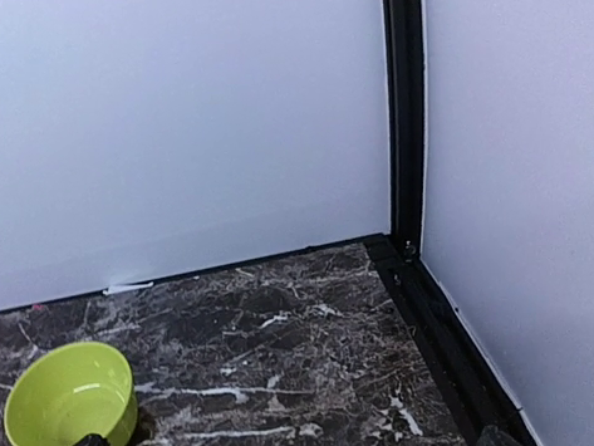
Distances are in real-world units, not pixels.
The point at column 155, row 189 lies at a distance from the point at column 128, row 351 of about 7 inches.
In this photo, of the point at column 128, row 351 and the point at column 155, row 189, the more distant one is the point at column 155, row 189.
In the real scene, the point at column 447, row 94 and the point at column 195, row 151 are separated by 10 inches, point to point.
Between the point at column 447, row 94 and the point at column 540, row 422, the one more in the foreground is the point at column 540, row 422.
